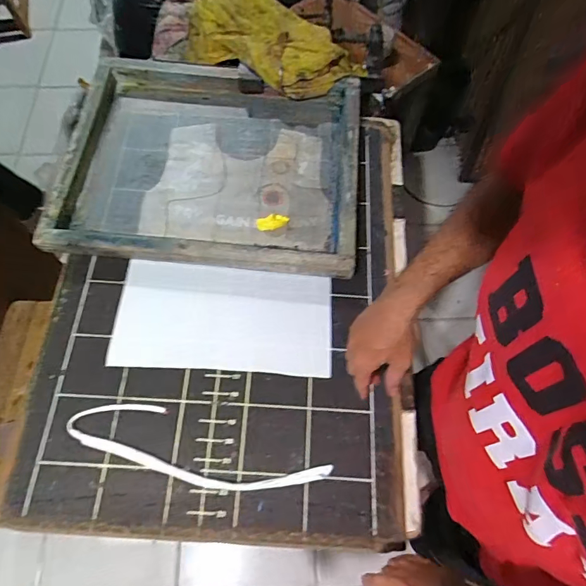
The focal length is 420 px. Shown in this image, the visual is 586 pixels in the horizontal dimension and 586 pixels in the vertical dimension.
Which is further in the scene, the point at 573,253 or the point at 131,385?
the point at 131,385

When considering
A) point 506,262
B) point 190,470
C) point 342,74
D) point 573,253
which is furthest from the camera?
point 342,74

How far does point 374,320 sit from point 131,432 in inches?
16.33

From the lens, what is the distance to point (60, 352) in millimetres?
693

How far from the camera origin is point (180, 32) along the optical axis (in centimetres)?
96.7

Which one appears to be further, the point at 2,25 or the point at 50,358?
the point at 2,25

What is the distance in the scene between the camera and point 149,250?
73.3 cm

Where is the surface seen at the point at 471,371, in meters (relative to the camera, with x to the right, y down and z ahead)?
(0.157, 0.069, 0.372)

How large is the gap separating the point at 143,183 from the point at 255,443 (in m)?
0.544

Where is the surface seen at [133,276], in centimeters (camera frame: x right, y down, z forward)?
(-28.8, -3.0, 76.0)

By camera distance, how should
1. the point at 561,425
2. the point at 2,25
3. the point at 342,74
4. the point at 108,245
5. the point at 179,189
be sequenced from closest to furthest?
the point at 561,425 < the point at 108,245 < the point at 179,189 < the point at 342,74 < the point at 2,25

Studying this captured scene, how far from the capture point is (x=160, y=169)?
2.822 feet

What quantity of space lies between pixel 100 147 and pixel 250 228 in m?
0.361

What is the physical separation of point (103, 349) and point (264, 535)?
38.6 centimetres

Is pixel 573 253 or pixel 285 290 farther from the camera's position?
pixel 285 290

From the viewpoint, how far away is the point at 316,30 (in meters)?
0.962

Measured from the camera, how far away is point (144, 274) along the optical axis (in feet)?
2.508

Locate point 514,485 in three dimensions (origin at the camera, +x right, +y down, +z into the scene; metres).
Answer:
(0.179, 0.156, 0.341)

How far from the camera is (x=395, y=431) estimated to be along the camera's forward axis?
26.16 inches

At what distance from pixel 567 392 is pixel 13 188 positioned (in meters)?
1.765

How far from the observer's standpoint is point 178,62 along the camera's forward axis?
89.9 centimetres

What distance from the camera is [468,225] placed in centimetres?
46.6

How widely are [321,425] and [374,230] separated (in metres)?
0.375
